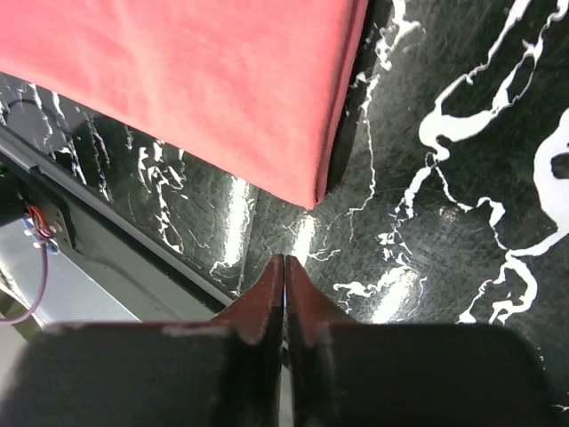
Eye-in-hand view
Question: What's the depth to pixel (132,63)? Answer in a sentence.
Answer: Along the camera's viewing axis, pixel (132,63) is 0.188 meters out.

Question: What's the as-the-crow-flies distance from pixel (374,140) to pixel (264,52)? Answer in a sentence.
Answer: A straight line from pixel (374,140) to pixel (264,52) would be 0.058 meters long.

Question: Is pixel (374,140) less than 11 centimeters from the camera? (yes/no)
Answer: no

